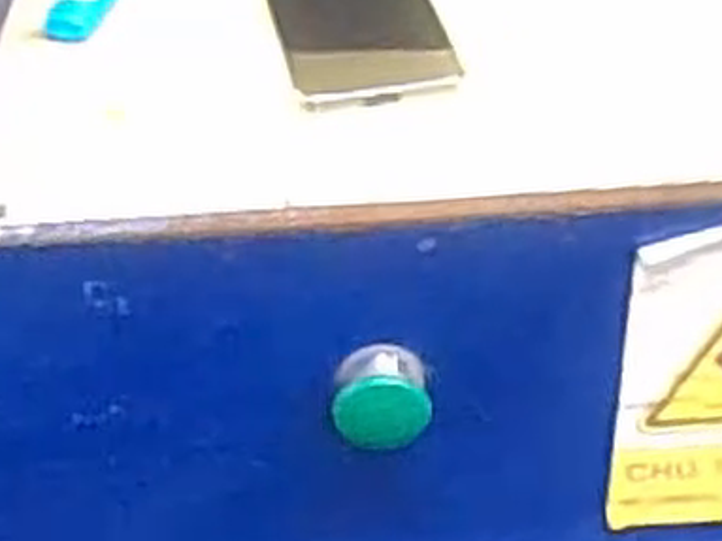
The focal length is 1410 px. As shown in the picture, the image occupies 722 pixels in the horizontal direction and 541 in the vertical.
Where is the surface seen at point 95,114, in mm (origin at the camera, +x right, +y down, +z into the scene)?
(-114, -67, 609)

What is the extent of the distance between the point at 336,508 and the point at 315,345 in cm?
9.3

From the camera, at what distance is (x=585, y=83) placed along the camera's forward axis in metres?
0.608

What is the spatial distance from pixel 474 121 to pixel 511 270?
0.071 m

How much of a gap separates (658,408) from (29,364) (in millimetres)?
265

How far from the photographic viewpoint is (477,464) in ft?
2.035

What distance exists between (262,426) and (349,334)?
62 millimetres

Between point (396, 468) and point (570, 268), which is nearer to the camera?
point (570, 268)

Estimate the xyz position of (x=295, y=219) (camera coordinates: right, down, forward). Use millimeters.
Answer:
(-25, -19, 543)

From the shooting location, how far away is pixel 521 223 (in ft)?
1.783

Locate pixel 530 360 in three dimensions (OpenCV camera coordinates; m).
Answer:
(0.071, 0.038, 0.587)

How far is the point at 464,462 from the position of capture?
2.034 ft

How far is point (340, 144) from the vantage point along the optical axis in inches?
23.09

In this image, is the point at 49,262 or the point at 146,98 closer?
the point at 49,262

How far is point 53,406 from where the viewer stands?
23.20 inches

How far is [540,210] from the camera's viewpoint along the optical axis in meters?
0.540

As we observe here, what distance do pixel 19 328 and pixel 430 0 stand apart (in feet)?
0.816

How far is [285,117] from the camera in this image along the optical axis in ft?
1.976

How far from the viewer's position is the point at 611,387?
1.939 ft

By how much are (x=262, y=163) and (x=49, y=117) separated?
99mm

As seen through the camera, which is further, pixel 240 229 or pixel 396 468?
pixel 396 468
